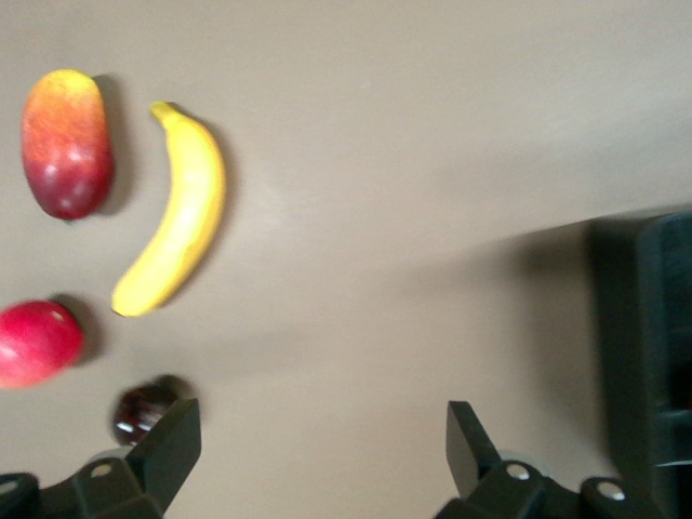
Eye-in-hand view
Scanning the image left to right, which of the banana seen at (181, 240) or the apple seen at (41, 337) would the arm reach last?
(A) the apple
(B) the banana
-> (B) the banana
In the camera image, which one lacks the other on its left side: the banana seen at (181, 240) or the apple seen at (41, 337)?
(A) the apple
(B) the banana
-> (A) the apple
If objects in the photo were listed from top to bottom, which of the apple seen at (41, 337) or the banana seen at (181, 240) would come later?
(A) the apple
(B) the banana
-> (A) the apple
